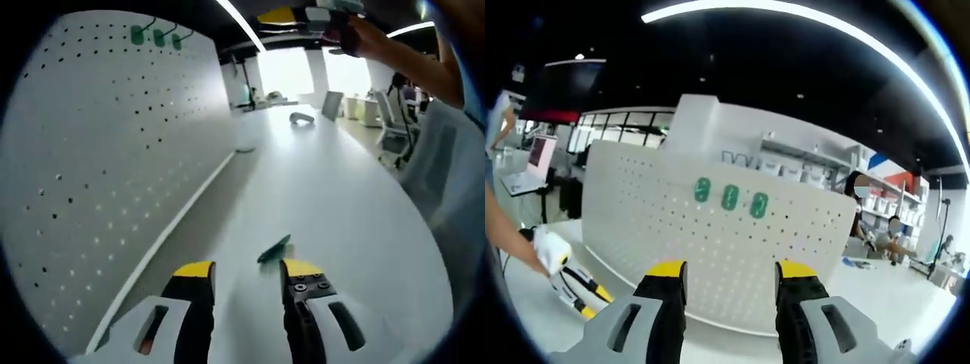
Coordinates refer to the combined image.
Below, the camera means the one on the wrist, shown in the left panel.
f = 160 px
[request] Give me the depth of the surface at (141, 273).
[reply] 6.1 in
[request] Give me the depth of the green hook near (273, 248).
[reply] 5.9 in
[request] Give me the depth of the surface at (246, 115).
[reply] 57.8 in
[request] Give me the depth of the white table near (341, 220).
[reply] 6.9 in
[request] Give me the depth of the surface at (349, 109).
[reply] 150.4 in
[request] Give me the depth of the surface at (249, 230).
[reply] 7.8 in
